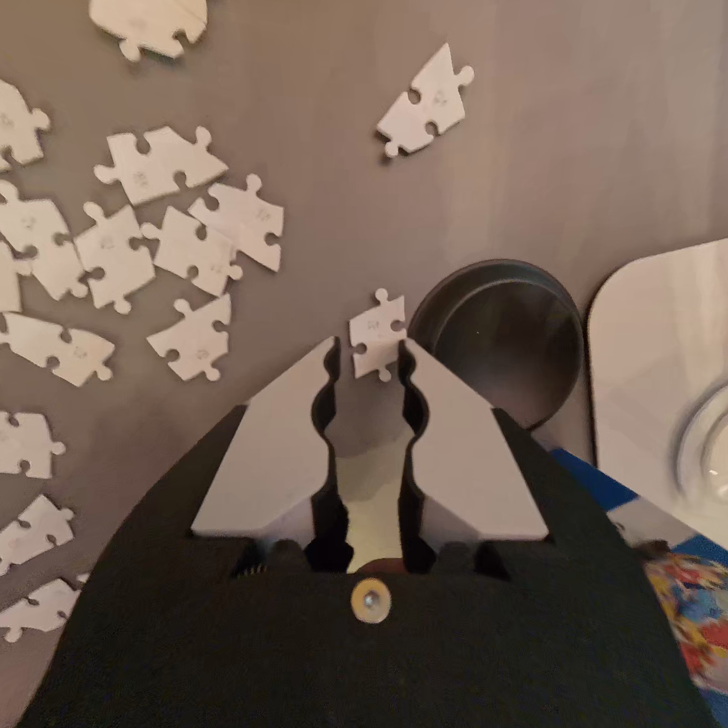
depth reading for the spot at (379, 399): 163 millimeters
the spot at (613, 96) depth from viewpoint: 146 millimeters
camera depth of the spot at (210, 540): 61 millimeters
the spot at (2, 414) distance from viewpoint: 146 millimeters
